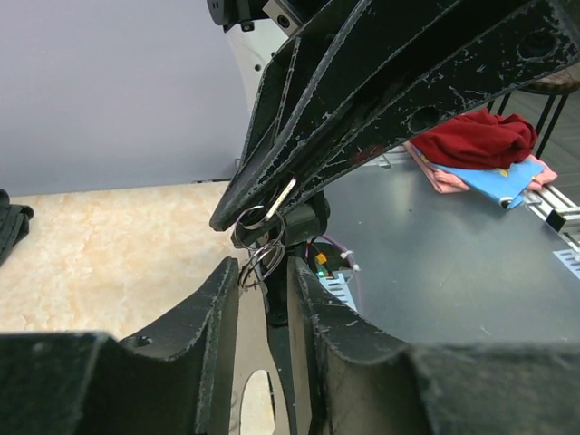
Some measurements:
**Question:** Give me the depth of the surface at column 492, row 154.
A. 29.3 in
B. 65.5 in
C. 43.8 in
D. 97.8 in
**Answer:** A

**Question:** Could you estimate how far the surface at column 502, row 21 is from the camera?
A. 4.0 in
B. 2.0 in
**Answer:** A

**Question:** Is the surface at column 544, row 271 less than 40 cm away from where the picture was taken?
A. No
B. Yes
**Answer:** A

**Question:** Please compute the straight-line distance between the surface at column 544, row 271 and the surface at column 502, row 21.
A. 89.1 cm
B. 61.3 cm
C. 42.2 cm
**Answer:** B

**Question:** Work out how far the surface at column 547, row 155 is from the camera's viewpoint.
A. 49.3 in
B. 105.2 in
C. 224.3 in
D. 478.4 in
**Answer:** B

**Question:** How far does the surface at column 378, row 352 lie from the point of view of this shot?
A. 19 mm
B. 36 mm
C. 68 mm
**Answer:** C

